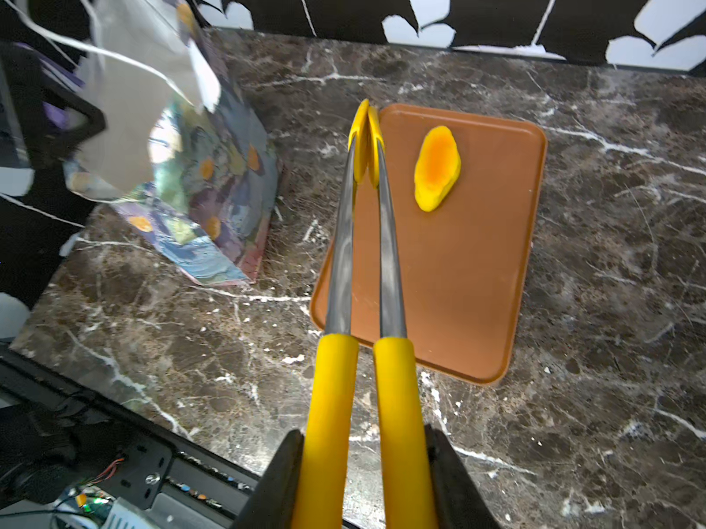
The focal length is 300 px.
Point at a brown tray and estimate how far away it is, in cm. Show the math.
Position in the image: (463, 245)
Endpoints: (428, 367), (465, 113)
Size in pixels = √((465 − 428)² + (367 − 113)²) = 257 px
Real size ≈ 38.1 cm
Distance from the camera = focal length × real size ÷ size in pixels = 300 × 38.1 ÷ 257 = 44.5 cm
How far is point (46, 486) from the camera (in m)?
0.31
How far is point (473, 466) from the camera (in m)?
0.35
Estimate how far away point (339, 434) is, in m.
0.08
